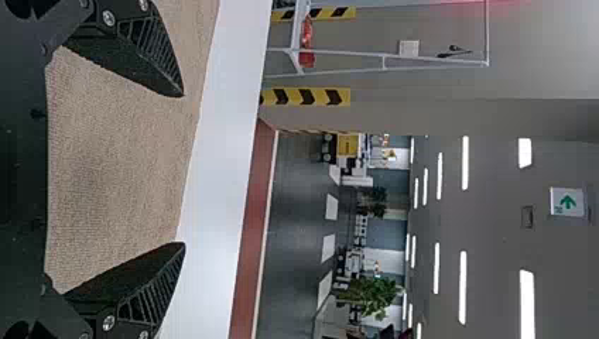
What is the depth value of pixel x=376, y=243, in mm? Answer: Approximately 14337 millimetres.
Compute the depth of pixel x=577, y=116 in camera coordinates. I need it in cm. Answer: Estimated at 194.7 centimetres.
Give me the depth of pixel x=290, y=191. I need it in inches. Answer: That's 151.1 inches.
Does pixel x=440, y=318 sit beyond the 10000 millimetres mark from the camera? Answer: No
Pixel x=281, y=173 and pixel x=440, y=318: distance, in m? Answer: Best guess: 6.066 metres.
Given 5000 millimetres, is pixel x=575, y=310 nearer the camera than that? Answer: Yes
